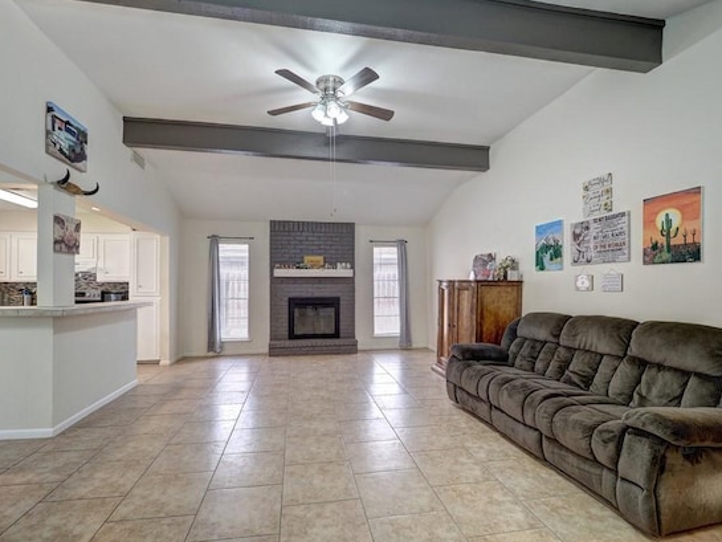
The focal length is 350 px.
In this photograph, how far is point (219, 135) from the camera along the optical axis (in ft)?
14.2

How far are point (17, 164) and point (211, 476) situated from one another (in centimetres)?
264

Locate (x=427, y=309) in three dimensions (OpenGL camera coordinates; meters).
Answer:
(1.38, -0.82, -7.35)

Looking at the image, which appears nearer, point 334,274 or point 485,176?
point 485,176

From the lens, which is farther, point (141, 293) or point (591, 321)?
point (141, 293)

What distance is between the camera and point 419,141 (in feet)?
16.1

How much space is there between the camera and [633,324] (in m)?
2.74

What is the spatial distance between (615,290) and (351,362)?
3930mm

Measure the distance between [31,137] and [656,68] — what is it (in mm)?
4847

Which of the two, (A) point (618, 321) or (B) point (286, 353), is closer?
(A) point (618, 321)

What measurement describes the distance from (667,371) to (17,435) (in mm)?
4913

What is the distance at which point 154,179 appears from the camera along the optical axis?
16.9ft

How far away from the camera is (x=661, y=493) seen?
1.68m

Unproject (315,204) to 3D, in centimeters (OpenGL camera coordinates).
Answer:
(-83, 119, -645)

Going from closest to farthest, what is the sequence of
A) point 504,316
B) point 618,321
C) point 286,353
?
point 618,321 → point 504,316 → point 286,353

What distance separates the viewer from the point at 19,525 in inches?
69.2

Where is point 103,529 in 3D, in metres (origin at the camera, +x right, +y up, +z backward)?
(-1.33, -1.34, -1.74)

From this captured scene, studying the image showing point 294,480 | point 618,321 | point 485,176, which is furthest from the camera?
point 485,176

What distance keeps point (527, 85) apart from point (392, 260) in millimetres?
4201

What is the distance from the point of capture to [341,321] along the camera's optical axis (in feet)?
22.9

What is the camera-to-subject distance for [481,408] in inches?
124

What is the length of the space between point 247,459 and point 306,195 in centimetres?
454

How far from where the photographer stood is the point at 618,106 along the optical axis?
3147 millimetres
